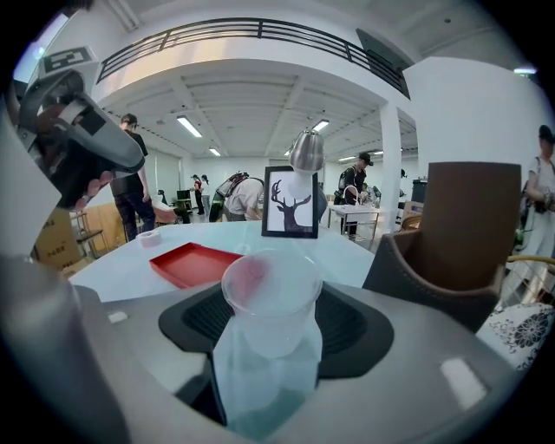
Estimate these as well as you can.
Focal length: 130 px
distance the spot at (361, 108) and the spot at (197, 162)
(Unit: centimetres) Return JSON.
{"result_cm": 569.3}
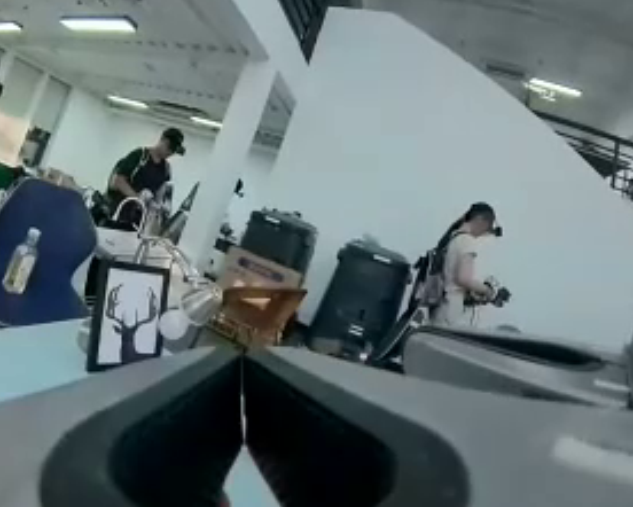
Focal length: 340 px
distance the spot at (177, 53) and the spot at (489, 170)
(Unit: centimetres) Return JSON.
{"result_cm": 360.0}
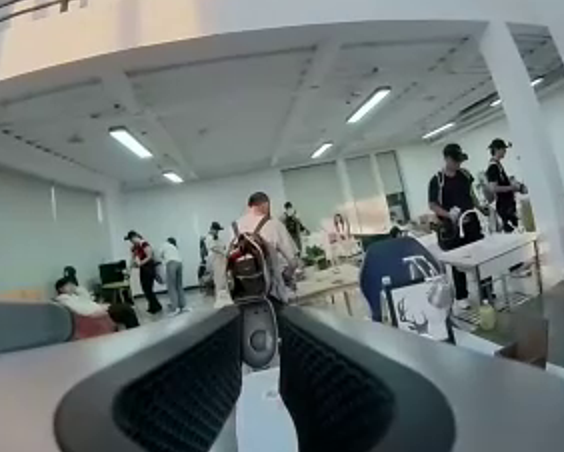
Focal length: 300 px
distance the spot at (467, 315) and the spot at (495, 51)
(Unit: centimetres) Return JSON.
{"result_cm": 230.0}
